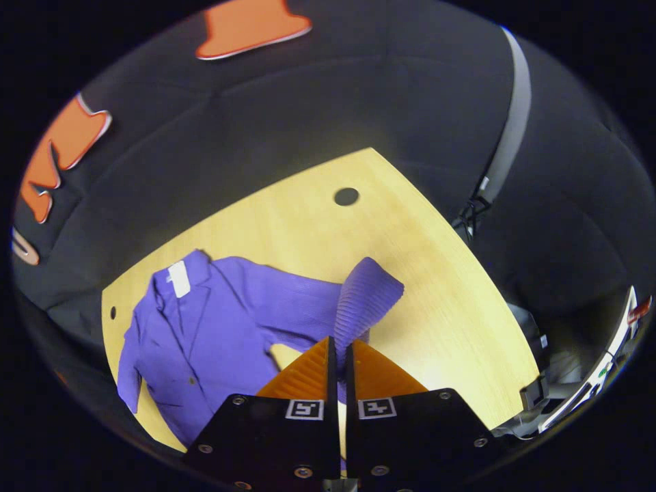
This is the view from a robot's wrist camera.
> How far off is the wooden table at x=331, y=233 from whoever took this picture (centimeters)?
around 41.4 centimeters
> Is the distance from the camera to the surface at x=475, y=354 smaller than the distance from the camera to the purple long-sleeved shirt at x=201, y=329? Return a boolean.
true
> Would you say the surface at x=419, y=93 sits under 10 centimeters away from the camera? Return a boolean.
false
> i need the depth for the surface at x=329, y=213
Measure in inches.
around 17.4 inches
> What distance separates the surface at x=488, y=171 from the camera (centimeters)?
around 60.4 centimeters
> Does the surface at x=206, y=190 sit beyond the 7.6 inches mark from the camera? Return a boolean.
true
